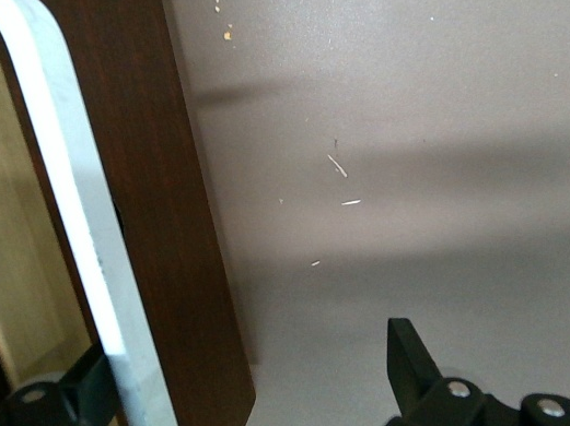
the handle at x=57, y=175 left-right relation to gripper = left
